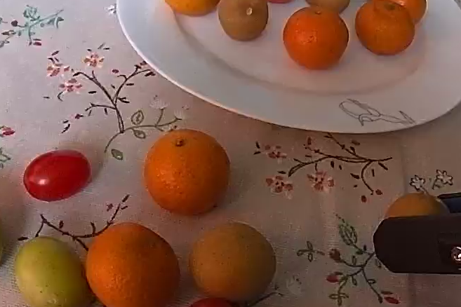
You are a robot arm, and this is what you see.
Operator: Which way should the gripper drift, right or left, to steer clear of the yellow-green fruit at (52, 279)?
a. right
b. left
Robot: a. right
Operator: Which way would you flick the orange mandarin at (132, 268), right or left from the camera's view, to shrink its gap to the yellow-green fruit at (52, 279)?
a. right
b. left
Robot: b. left
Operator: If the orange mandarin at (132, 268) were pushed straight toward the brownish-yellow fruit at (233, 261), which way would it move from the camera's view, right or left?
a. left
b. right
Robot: b. right
